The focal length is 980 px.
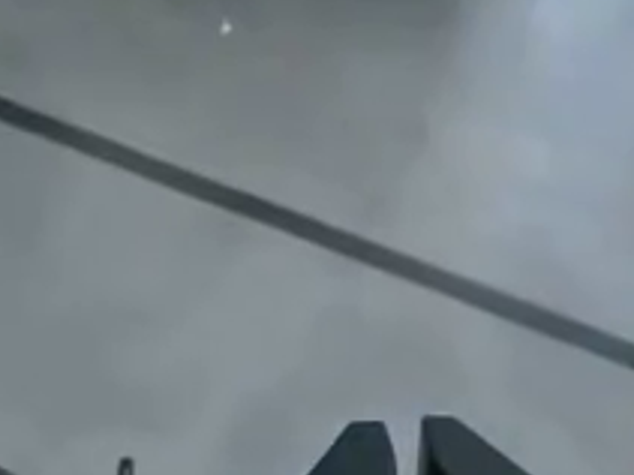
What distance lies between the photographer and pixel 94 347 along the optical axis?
5.707 ft

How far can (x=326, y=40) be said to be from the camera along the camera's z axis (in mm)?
2621

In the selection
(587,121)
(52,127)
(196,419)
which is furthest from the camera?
(587,121)

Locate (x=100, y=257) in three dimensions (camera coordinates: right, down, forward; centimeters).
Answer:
(-42.2, 4.0, 189.9)

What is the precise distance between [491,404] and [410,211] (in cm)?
53.2

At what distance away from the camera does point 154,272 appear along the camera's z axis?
189.6 cm

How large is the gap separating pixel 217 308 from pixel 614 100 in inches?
55.72

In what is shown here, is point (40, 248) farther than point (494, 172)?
No

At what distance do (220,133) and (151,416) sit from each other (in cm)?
80.0

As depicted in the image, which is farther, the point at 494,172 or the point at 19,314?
the point at 494,172

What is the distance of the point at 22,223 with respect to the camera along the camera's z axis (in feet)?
6.276

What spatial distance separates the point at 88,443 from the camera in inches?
62.71

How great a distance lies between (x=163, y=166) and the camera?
212.6 cm

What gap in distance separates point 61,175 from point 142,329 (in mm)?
438

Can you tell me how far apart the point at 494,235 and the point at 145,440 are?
960mm

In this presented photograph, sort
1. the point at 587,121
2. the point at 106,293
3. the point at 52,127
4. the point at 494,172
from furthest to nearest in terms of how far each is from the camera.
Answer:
the point at 587,121 > the point at 494,172 > the point at 52,127 > the point at 106,293

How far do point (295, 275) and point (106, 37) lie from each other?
0.862 m

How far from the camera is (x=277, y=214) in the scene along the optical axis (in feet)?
6.875

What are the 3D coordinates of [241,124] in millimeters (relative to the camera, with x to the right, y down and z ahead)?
(-176, -260, 2288)

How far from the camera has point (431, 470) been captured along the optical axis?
9.2 cm

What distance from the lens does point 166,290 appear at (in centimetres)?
187.2

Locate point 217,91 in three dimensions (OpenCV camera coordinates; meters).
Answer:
(-0.238, -0.346, 2.357)
